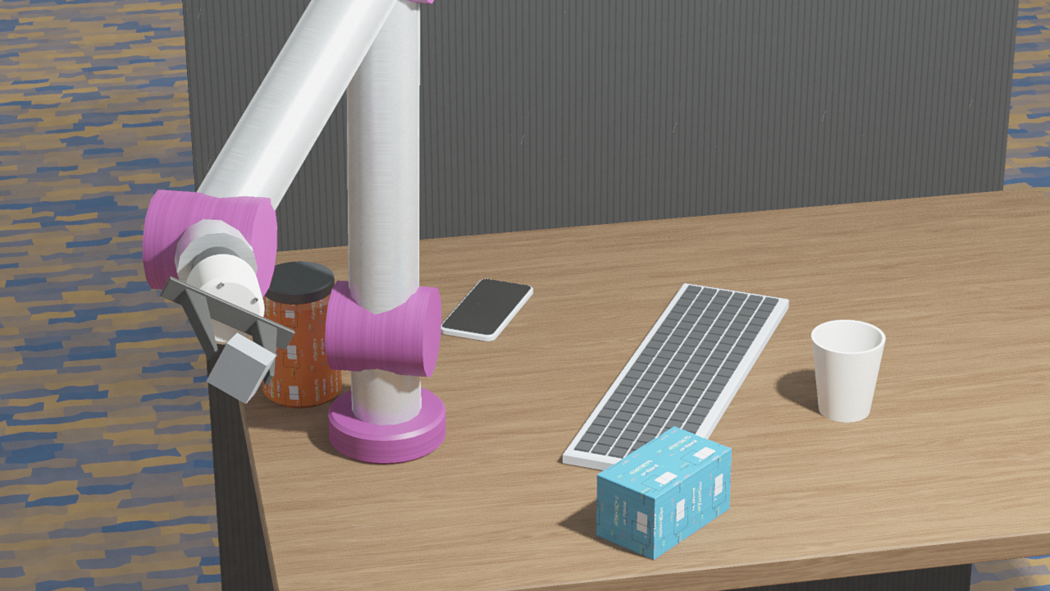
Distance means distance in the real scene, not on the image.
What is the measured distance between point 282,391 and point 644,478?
47.7 cm

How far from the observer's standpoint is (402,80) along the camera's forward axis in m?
2.65

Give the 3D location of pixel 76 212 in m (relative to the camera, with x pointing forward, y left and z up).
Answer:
(5.144, 0.881, 0.164)

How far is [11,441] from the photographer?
4.33m

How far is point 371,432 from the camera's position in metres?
2.77

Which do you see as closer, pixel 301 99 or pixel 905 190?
pixel 301 99

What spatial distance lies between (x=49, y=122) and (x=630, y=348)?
9.231ft

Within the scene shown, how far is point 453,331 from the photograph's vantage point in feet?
9.96

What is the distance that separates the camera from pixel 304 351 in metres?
2.85

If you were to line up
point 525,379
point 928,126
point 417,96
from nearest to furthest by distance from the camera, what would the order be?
point 417,96 < point 525,379 < point 928,126

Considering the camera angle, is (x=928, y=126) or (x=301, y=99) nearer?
(x=301, y=99)

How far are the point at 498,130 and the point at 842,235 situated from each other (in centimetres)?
46.8

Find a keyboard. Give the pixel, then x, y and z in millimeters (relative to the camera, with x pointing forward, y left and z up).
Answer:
(679, 373), at (2927, -173, -87)

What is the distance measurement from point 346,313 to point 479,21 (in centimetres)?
70.8

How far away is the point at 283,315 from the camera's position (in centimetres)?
283.2

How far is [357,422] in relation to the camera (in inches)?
109.73

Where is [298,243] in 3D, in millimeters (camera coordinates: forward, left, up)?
(3413, 296, 68)

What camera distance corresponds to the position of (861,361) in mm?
2810

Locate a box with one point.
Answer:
(663, 492)
